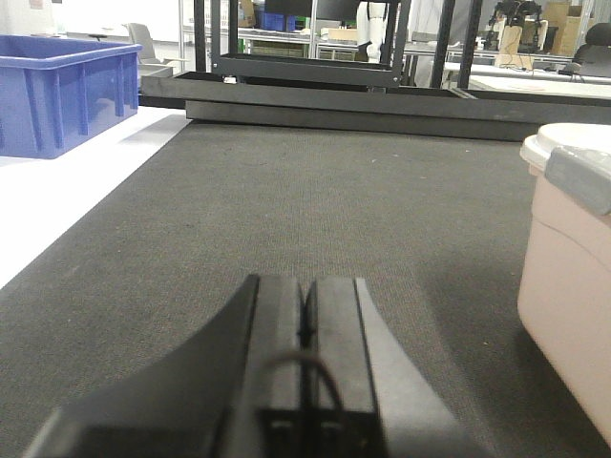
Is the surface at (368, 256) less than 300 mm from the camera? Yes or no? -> No
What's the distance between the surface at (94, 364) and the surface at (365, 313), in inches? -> Estimated: 10.2 in.
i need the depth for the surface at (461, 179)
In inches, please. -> 28.4 in from the camera.
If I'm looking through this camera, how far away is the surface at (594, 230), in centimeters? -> Looks like 26.0 cm.
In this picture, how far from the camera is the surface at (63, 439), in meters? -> Estimated at 0.055 m.
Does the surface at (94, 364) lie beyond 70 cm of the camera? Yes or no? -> No
